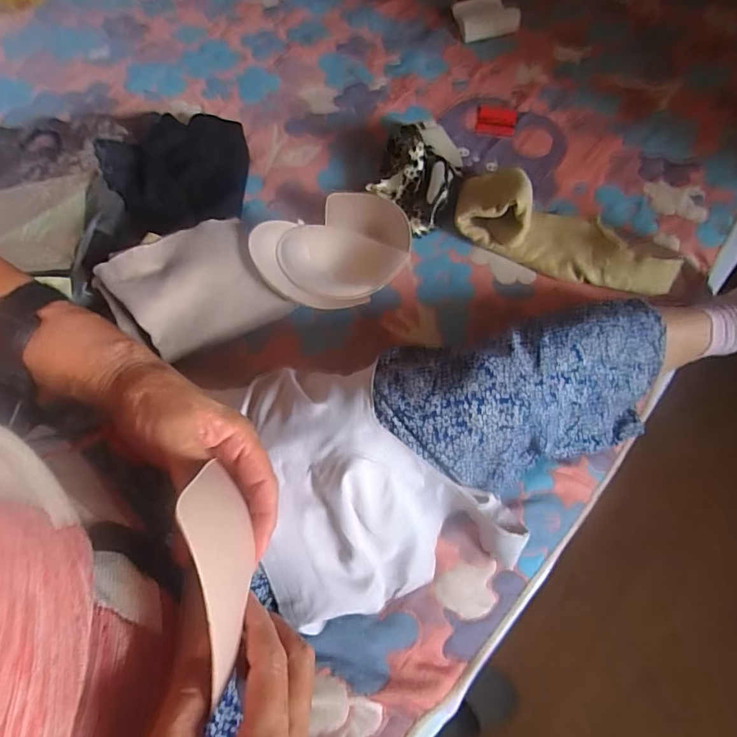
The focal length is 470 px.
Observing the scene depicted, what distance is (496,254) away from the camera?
62.3cm

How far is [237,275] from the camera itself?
1.761ft

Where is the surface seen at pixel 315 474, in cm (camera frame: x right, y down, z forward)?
(-4.3, 8.6, 38.0)

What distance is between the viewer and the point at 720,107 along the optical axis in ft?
2.559

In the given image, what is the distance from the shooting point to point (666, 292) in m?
0.585

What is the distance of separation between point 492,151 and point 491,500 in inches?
21.78

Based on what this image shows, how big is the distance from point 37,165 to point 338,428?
660 mm

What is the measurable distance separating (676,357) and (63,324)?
613 mm

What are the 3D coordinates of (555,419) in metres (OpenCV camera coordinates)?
(0.184, 0.050, 0.458)

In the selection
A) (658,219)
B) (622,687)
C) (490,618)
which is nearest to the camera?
(490,618)

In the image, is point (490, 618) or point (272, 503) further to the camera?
point (490, 618)

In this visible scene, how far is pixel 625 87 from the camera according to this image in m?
0.806

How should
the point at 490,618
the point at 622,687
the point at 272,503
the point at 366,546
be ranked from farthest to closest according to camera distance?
1. the point at 622,687
2. the point at 490,618
3. the point at 366,546
4. the point at 272,503

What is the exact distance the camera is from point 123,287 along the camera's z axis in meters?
0.491

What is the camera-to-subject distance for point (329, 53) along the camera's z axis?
0.849 m

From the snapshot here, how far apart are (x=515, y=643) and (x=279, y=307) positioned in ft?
2.705

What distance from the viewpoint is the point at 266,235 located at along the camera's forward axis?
1.884 feet

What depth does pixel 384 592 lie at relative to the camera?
0.403 meters

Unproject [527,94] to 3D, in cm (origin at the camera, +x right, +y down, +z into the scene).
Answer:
(27.0, -46.6, 79.4)

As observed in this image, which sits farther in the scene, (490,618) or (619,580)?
(619,580)

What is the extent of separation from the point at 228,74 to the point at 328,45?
7.76 inches

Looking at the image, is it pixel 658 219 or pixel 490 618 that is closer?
pixel 490 618

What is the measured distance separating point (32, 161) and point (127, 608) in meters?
0.715
